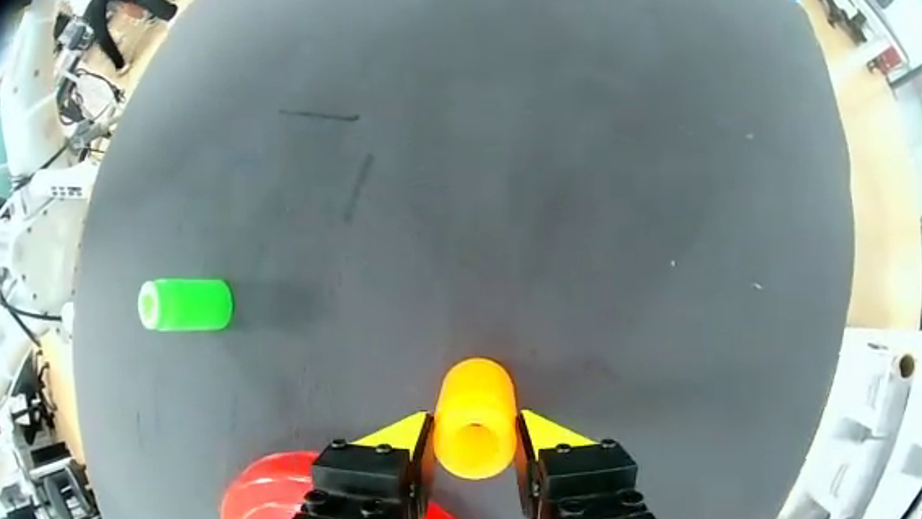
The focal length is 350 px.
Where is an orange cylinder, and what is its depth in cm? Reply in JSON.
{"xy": [475, 417], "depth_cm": 11.1}
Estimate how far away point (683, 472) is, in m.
0.14
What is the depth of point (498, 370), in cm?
14.3
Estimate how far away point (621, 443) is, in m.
0.15
